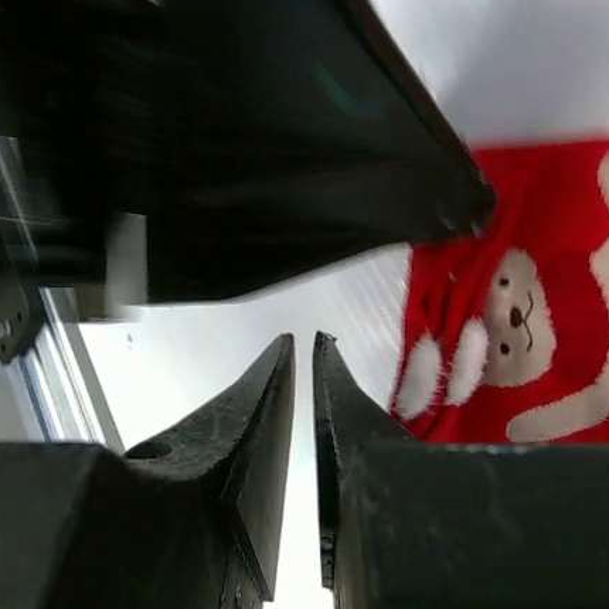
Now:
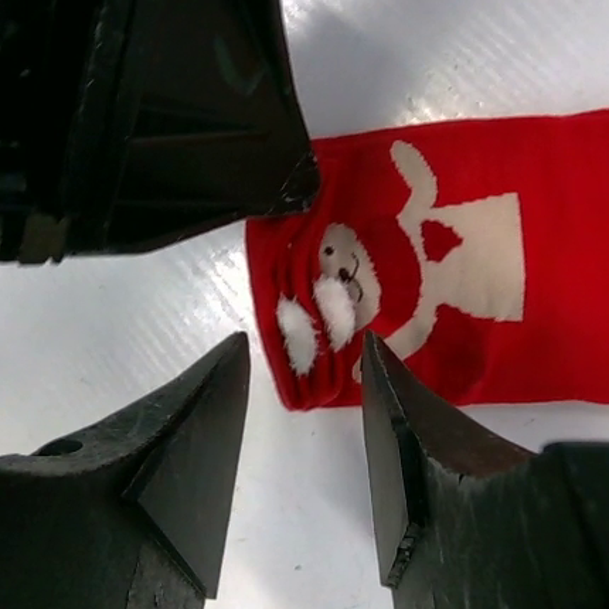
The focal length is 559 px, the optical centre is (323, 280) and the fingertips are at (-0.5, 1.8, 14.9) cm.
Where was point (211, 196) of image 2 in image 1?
[346, 227]
